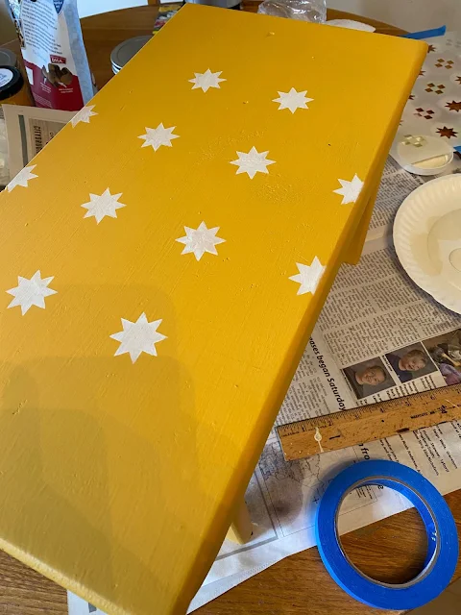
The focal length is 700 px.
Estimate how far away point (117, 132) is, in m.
0.587
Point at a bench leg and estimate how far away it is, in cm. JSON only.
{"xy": [240, 526], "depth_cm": 56.9}
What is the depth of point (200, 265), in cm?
50.6
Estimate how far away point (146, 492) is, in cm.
42.5
